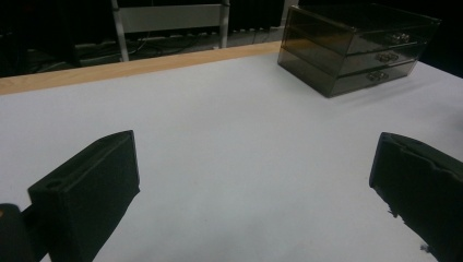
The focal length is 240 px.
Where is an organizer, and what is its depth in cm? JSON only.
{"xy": [354, 45], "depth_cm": 32.4}
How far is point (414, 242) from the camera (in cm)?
20.0
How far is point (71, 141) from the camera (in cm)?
25.5
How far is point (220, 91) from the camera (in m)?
0.36
